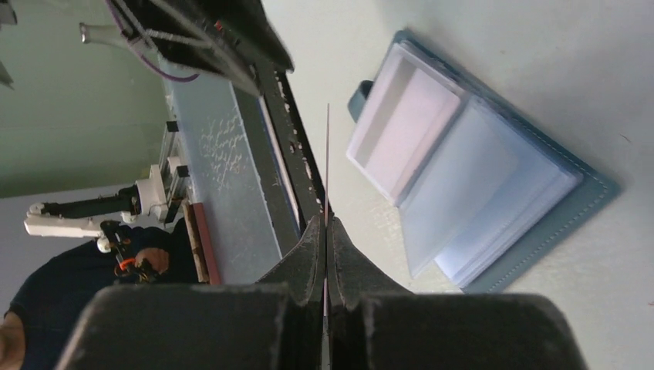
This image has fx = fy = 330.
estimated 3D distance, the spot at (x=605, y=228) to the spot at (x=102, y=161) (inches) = 81
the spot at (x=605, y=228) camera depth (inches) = 6
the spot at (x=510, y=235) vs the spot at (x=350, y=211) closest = spot at (x=510, y=235)
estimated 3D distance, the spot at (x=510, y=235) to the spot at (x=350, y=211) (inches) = 6
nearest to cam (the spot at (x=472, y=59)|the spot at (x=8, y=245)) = spot at (x=472, y=59)
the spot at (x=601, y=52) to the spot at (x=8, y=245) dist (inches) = 86
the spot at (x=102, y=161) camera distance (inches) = 68
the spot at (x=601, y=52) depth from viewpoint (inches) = 6
